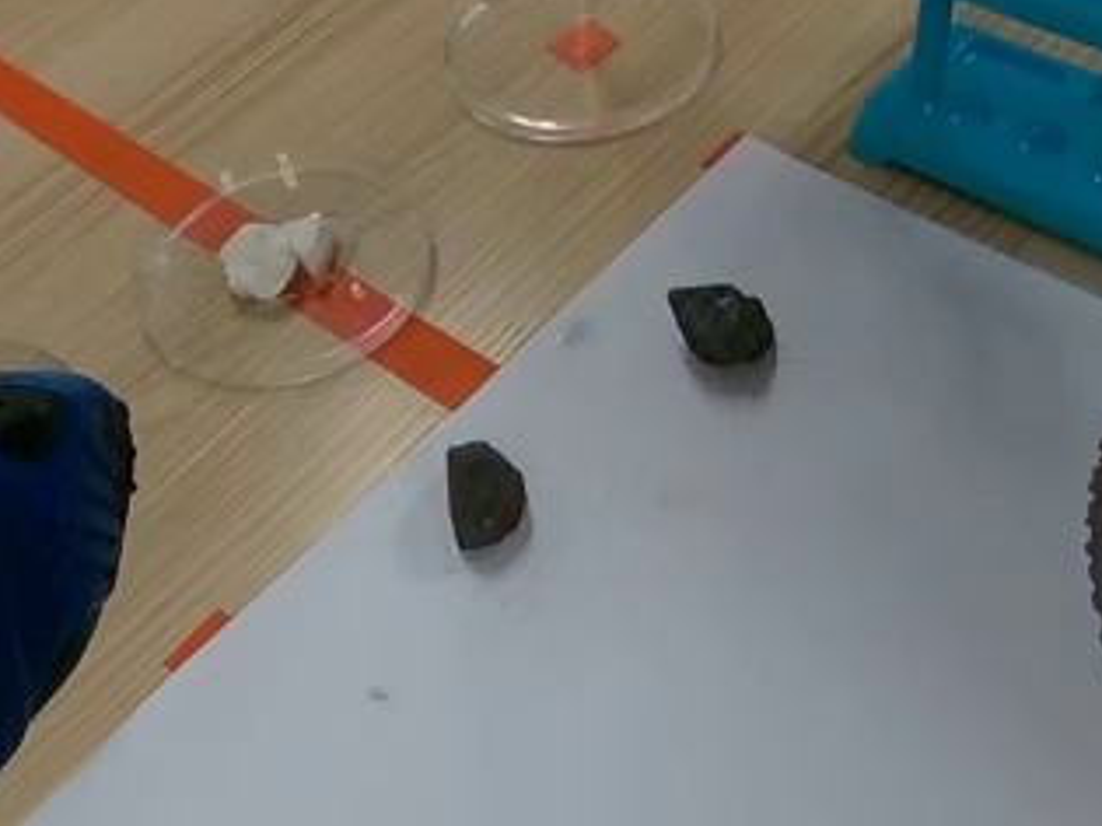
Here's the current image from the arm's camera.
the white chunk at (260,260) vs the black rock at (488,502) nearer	black rock
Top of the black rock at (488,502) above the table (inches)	0.6
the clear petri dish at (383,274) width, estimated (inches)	3.5
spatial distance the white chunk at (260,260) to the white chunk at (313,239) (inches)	0.7
